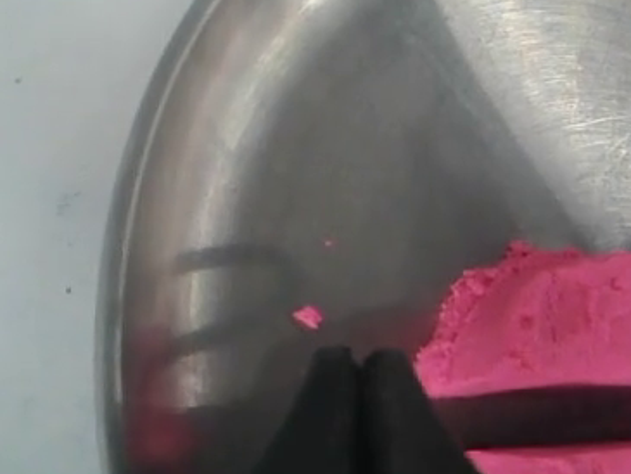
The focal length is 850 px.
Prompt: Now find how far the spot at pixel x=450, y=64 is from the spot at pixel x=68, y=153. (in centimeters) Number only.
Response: 9.2

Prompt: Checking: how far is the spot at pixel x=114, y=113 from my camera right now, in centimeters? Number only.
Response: 17.5

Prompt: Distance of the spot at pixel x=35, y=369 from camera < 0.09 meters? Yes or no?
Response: No

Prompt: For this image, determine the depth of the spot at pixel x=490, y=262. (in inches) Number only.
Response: 7.5

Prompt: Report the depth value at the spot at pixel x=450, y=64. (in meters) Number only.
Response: 0.204

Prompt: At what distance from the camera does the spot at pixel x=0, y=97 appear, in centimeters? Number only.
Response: 17.1

